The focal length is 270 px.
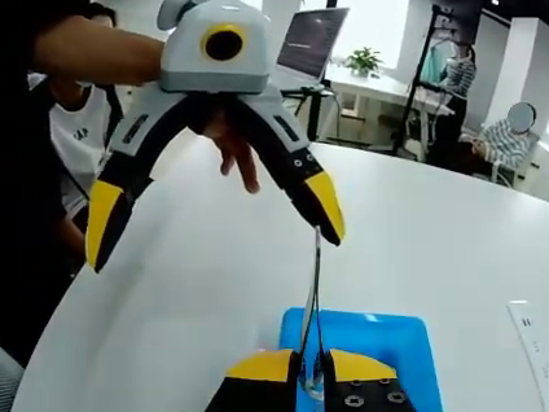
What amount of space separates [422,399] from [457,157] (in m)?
2.08

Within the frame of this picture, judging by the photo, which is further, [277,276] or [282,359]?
[277,276]

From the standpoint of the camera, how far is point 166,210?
39.0 centimetres

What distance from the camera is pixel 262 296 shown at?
27.7 centimetres

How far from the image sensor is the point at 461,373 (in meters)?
0.19

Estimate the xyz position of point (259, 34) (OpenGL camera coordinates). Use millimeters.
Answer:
(-13, 107, -147)

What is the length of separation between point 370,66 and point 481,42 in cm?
206.3

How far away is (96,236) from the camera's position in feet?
0.42

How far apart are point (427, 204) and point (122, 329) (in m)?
0.52

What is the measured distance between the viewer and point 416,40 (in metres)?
3.04

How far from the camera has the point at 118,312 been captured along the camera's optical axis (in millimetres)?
240

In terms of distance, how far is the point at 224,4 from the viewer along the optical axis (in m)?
0.14

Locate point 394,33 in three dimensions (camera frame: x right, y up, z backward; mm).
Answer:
(1601, 2557, -3108)

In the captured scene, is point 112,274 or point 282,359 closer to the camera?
point 282,359

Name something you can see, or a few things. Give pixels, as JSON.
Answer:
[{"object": "tweezers", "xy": [312, 288]}]

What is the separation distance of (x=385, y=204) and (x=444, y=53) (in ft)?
5.02

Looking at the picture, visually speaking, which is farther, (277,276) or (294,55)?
(294,55)

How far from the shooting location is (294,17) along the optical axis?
2.684 ft
